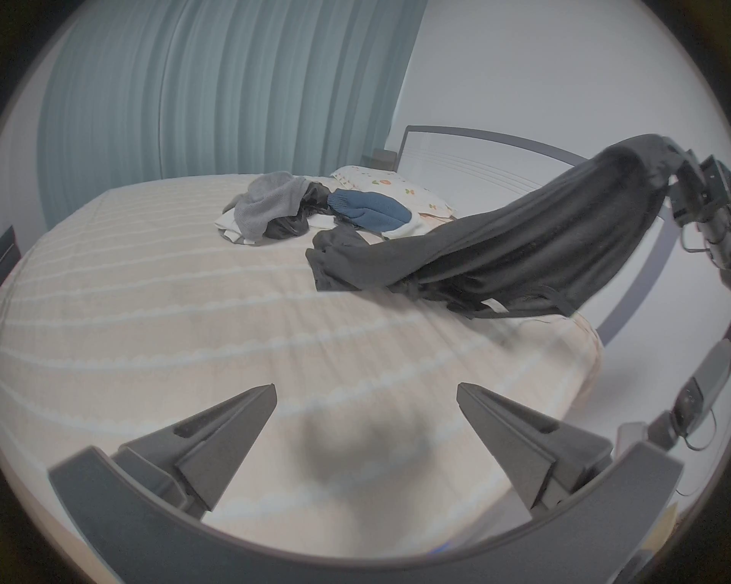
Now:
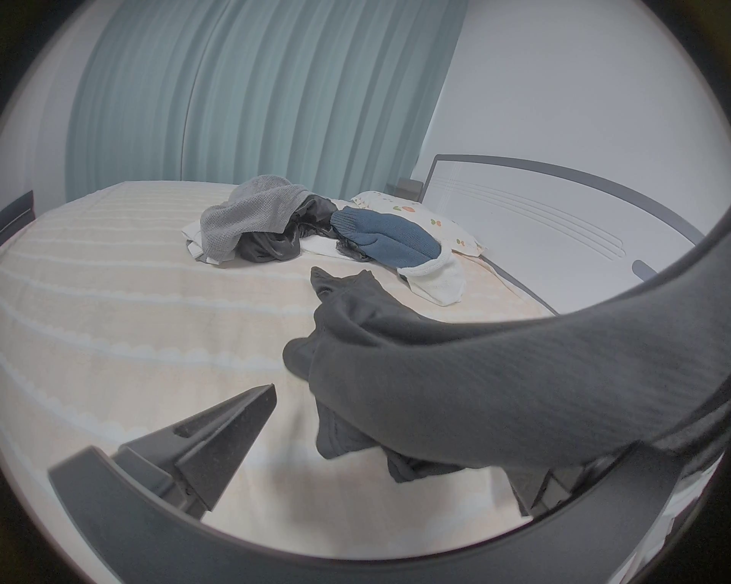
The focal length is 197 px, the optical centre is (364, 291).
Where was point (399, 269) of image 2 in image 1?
[382, 233]
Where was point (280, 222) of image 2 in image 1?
[294, 208]
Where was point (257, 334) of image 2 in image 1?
[303, 280]
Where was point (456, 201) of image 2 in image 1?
[428, 170]
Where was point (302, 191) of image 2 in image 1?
[304, 180]
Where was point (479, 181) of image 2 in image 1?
[447, 151]
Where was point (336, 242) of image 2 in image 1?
[333, 217]
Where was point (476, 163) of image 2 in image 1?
[443, 134]
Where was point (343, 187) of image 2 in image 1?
[322, 163]
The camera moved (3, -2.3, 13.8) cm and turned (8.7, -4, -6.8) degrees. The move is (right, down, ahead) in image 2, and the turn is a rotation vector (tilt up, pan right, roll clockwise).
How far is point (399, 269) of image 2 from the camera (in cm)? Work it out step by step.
In image 1: (382, 233)
Lens distortion: small
Corrected for the turn = (382, 233) rotated by (-8.7, 4, 6.8) degrees = (400, 267)
Parallax in y = 267 - 269 = -2 px, too small to triangulate
Depth by eye ≈ 36.6 cm
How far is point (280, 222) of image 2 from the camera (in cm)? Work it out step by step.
In image 1: (294, 208)
Lens distortion: too large to triangulate
Depth by eye ≈ 29.0 cm
